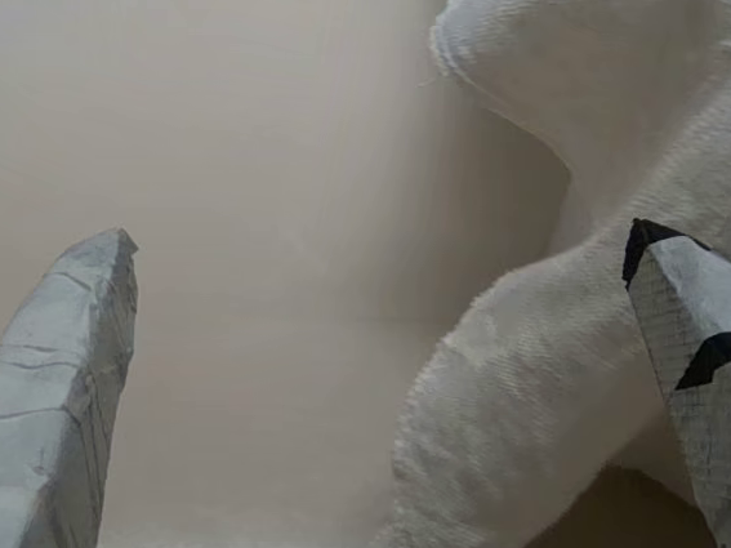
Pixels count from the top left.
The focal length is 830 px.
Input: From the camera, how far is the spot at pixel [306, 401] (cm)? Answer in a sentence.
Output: It's roughly 20 cm from the lens.
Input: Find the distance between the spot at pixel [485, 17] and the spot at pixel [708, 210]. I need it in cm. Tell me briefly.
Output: Around 6 cm.
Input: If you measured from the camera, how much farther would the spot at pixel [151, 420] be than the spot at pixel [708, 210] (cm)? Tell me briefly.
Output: Close to 8 cm.
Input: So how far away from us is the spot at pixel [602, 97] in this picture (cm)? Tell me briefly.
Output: Estimated at 15 cm.
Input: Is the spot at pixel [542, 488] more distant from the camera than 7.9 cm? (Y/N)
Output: Y.
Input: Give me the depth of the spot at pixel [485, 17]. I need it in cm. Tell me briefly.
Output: Around 16 cm.
